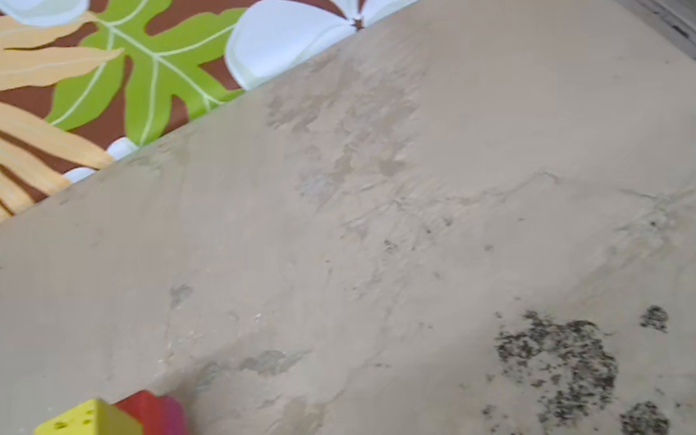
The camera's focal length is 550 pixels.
The distance between the camera and the point at (301, 277) comes out to 0.33 meters.
Checking the point at (126, 416) against the point at (443, 169), the one with less depth is the point at (126, 416).
The distance between the lens and the point at (455, 375) is 0.25 meters.
The distance from the camera to the point at (280, 366) is 0.29 meters.
